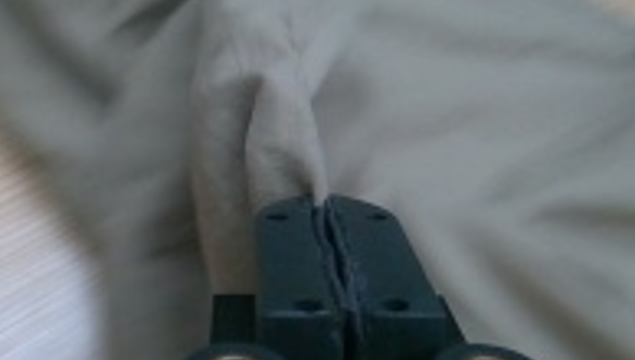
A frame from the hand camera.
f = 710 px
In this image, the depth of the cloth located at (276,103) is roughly 16.1cm.
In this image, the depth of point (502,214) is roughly 22.3cm.
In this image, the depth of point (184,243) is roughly 18.2cm.
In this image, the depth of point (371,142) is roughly 22.4cm.
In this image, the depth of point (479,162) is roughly 23.4cm.
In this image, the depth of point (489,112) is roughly 24.9cm.
